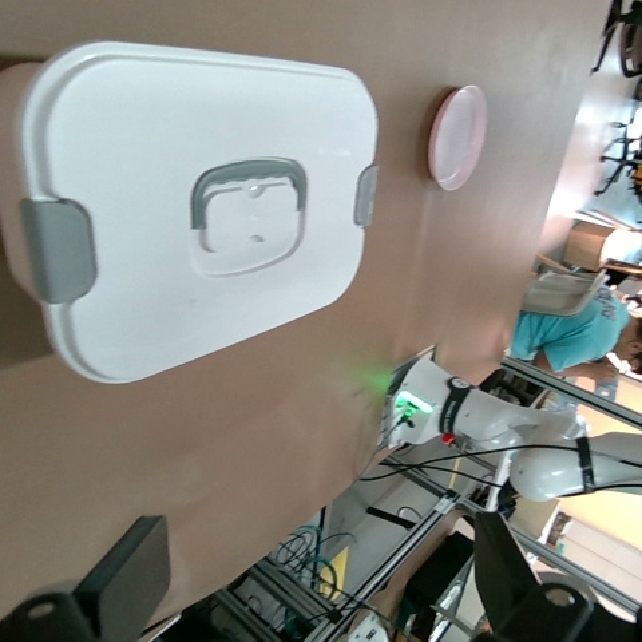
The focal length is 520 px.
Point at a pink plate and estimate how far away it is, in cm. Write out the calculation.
Pixel: (458, 133)
Opposite edges: (444, 189), (470, 86)
Size in pixels = √((470 - 444)² + (189 - 86)²) = 106 px
True size ≈ 17.6 cm
Depth = focal length · true size / size in pixels = 520 · 17.6 / 106 = 86.3 cm
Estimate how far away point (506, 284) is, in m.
1.446
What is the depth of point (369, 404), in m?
1.056
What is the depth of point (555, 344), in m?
2.085
